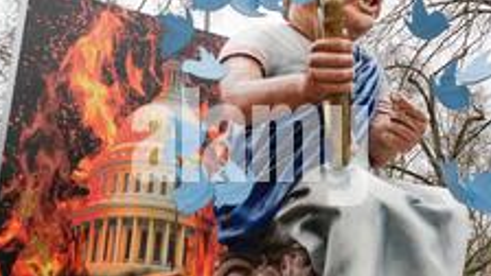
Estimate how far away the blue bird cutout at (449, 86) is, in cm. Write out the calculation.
Endpoints: (445, 66), (467, 109)
Actual size ≈ 20.2 cm
Size in pixels = sqrt((467 - 445)^2 + (109 - 66)^2) = 48 px
Focal length ≈ 670 px
Depth = focal length * actual size / size in pixels = 670 * 20.2 / 48 = 282.0 cm
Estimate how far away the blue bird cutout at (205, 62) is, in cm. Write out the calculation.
Endpoints: (183, 61), (222, 77)
Actual size ≈ 16.4 cm
Size in pixels = sqrt((222 - 183)^2 + (77 - 61)^2) = 42 px
Depth = focal length * actual size / size in pixels = 670 * 16.4 / 42 = 261.6 cm
